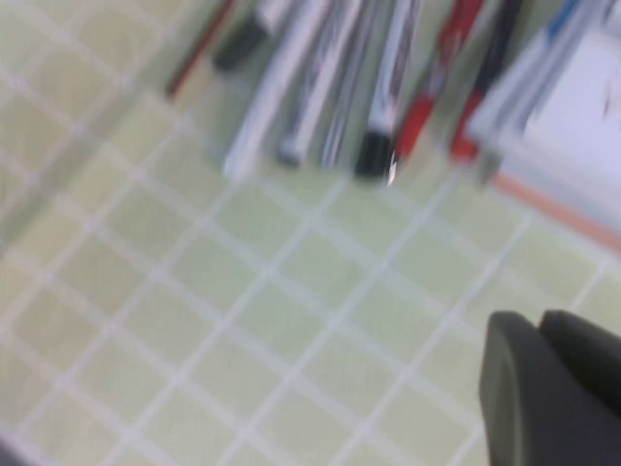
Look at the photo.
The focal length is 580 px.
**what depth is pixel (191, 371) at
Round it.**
32 centimetres.

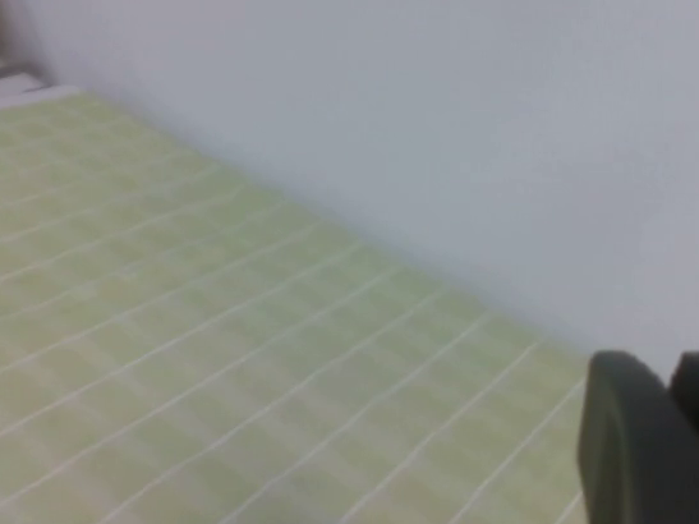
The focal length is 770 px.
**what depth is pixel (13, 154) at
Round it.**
80 centimetres.

